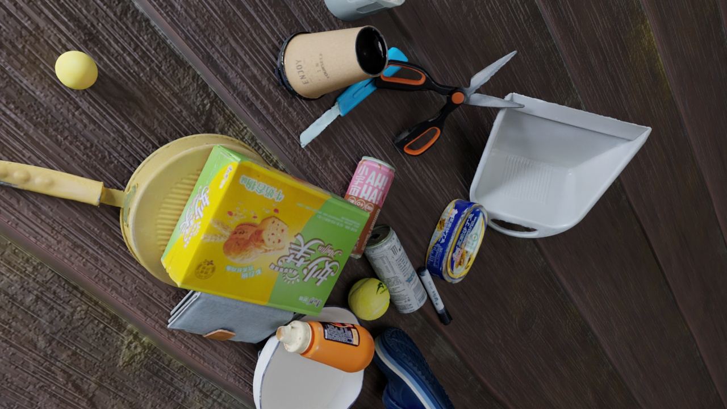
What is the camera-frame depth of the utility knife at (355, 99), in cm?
77.1
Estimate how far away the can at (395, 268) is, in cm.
83.6
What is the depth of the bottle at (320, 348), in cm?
70.5
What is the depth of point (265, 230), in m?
0.605
